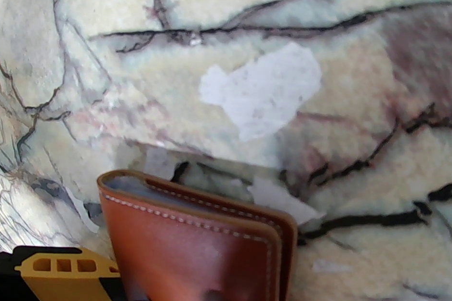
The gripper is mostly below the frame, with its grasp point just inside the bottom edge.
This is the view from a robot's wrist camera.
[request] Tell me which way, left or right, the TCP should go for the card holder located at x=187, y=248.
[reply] Left.
